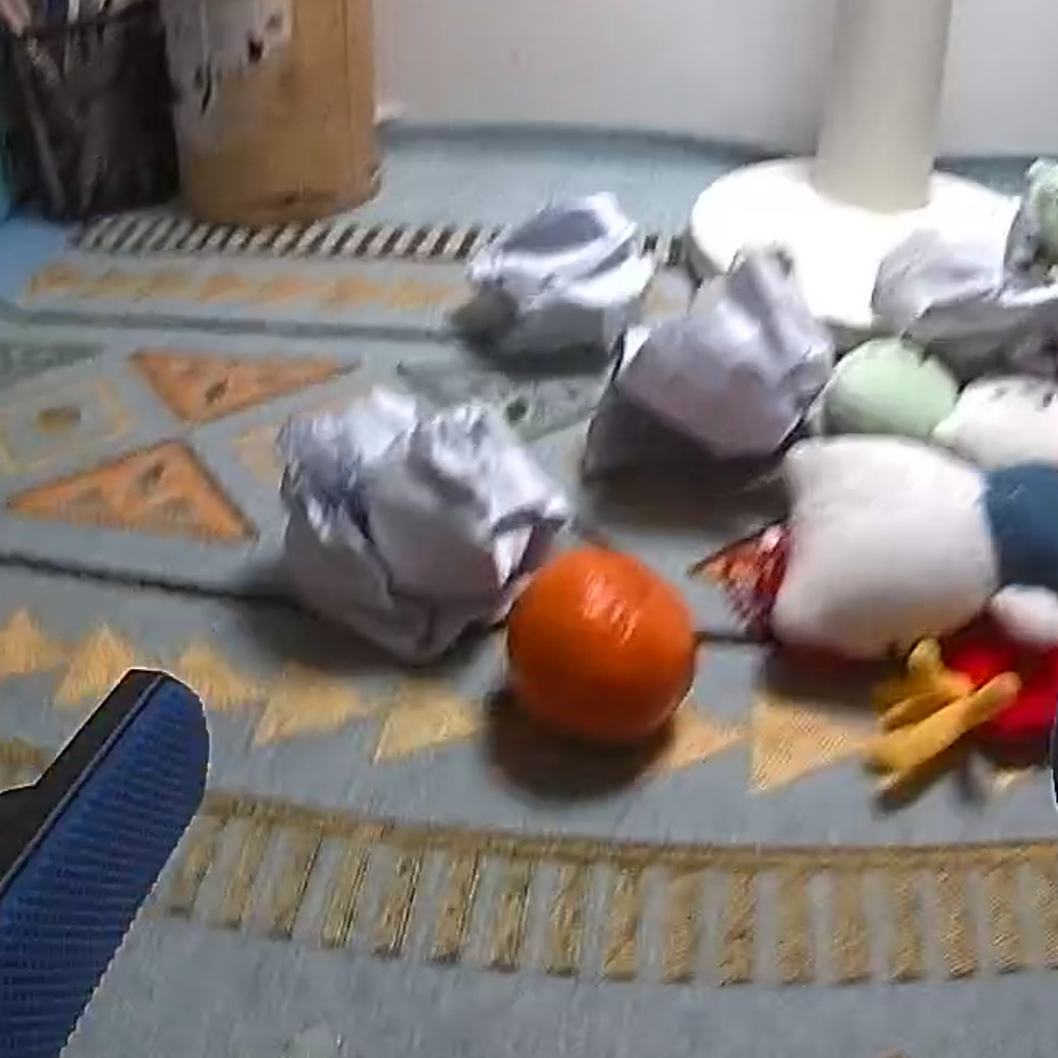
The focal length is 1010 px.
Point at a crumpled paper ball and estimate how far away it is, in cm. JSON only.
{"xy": [419, 514], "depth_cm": 20.9}
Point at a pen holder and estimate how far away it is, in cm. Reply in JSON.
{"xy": [272, 78], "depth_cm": 37.7}
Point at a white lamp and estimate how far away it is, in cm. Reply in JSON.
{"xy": [898, 61], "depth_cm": 37.0}
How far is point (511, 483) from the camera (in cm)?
23.1
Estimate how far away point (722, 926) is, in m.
0.169
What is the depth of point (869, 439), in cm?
24.0
